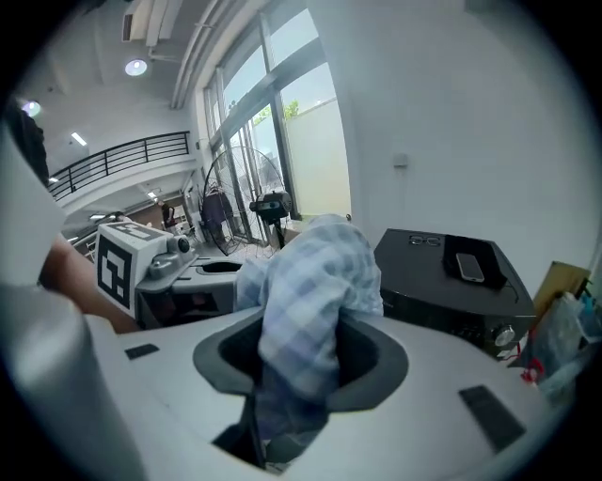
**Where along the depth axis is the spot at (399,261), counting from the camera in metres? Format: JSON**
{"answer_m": 0.44}

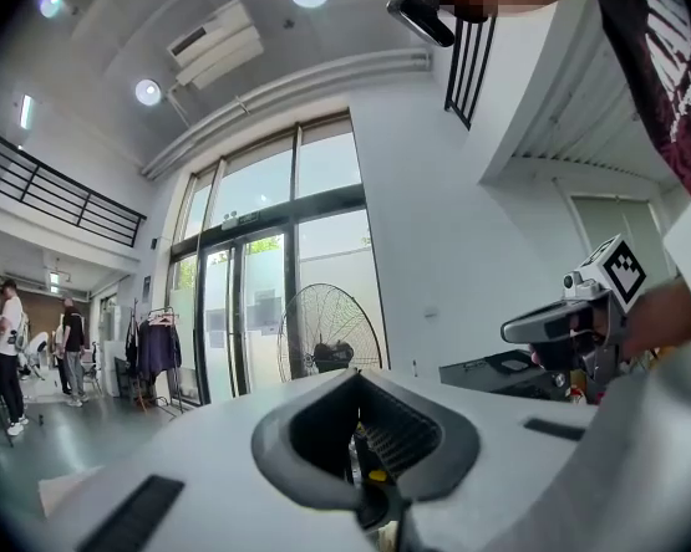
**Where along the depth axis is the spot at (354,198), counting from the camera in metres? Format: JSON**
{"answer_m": 2.03}

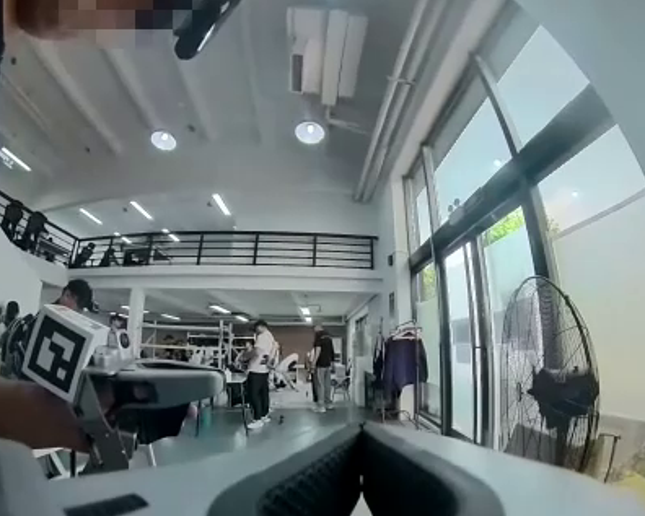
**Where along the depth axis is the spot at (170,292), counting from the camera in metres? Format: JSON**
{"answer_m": 5.40}

